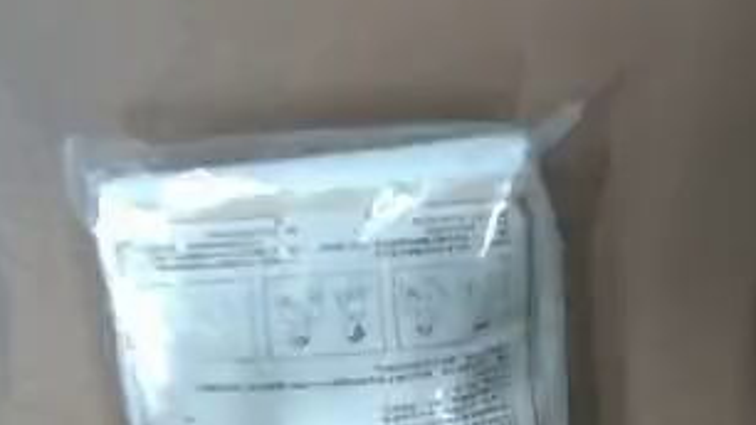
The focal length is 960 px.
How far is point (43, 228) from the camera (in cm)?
17.3
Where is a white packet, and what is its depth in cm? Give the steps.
Pixel: (339, 305)
Edge pixels: (130, 422), (564, 391)
Span in the image = √((564 - 130)² + (422 - 391)²) = 435 px
Actual span ≈ 7.3 cm
Distance = focal length × actual span / span in the image = 960 × 7.3 / 435 = 16.1 cm
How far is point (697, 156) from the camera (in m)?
0.167
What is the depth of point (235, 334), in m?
0.155
